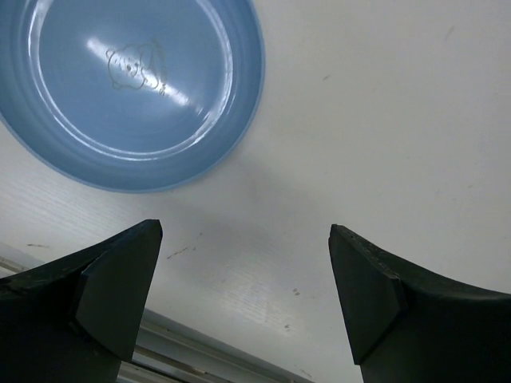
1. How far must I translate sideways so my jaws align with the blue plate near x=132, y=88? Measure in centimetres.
left 9.3 centimetres
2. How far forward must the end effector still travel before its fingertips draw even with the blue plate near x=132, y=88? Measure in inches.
5.5 inches
